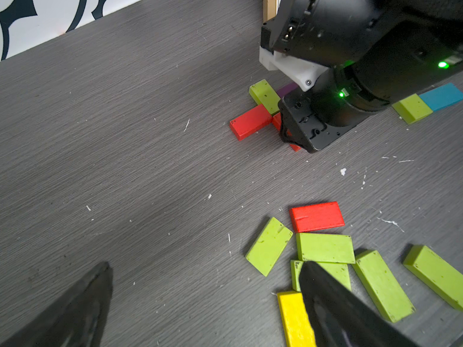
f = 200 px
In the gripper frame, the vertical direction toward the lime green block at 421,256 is down.
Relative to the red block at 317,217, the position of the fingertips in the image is lower.
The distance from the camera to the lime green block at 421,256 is 8.9 in.
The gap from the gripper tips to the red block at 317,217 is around 8.3 in.
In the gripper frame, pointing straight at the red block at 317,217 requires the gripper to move down.
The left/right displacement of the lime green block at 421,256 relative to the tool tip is 9.8 in right.
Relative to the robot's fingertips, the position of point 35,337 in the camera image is lower.
